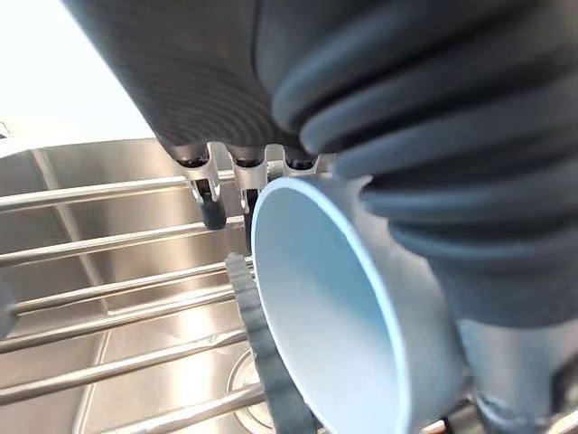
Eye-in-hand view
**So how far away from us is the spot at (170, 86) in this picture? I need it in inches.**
Measured from the camera, the spot at (170, 86) is 2.8 inches away.

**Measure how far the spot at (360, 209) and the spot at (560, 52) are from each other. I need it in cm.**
The 3D distance between the spot at (360, 209) and the spot at (560, 52) comes to 4.3 centimetres.

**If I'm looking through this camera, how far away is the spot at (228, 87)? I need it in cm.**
The spot at (228, 87) sits 7.2 centimetres from the camera.

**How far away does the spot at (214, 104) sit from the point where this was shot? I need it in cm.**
Relative to the camera, the spot at (214, 104) sits at a depth of 7.7 centimetres.

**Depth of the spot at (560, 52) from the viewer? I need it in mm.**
Seen from the camera, the spot at (560, 52) lies at a depth of 41 millimetres.

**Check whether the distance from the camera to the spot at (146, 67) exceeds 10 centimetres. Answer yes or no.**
No.

